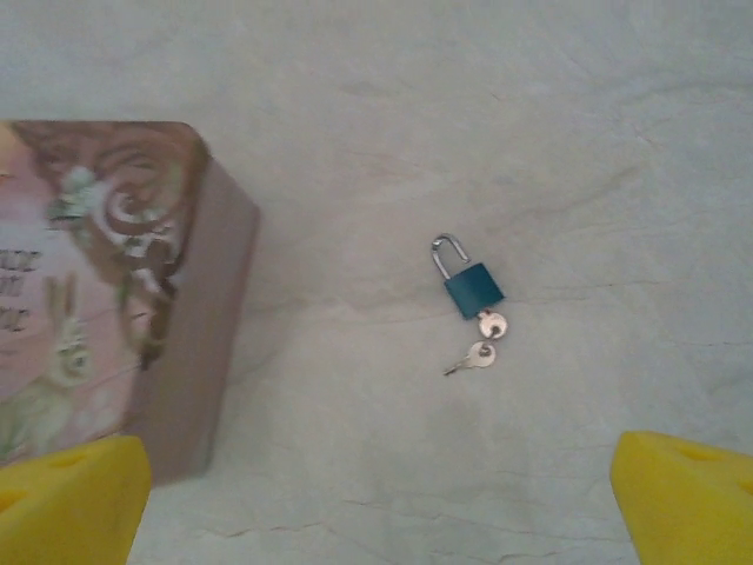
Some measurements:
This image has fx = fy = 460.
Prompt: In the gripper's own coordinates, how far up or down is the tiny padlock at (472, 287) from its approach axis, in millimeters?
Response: 42 millimeters down

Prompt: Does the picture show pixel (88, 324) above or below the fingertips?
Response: above

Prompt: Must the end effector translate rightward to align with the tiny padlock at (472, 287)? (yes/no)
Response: yes

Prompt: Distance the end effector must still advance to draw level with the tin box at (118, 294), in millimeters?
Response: 113 millimeters

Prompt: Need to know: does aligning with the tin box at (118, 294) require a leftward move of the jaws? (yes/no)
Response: yes

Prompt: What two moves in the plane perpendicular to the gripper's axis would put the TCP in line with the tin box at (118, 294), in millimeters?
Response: 114 millimeters left, 22 millimeters down

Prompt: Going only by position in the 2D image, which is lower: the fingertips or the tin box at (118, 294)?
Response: the fingertips

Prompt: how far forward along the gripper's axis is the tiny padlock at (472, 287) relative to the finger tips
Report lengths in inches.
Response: 6.3 inches

